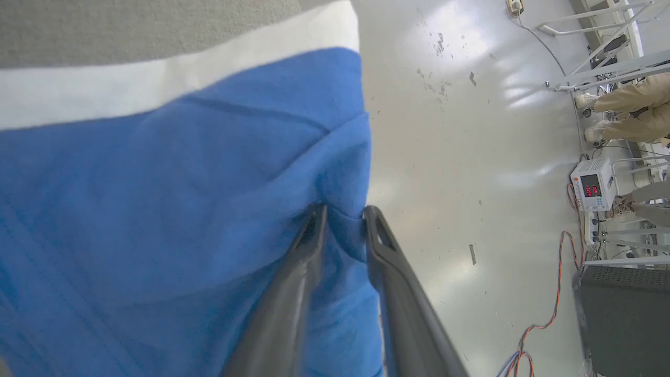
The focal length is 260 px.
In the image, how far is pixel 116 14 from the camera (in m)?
0.133

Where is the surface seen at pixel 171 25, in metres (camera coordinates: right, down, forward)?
(-0.097, -0.096, 0.149)

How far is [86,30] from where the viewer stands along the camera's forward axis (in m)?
0.124

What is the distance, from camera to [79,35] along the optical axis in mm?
123

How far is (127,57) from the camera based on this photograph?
134 mm

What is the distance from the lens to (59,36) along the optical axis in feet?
0.386

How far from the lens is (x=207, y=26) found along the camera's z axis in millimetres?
162

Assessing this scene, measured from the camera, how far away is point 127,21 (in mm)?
136

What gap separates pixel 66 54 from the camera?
119 mm

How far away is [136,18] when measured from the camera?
13.9 centimetres

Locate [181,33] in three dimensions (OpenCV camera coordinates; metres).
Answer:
(-0.093, -0.093, 0.152)
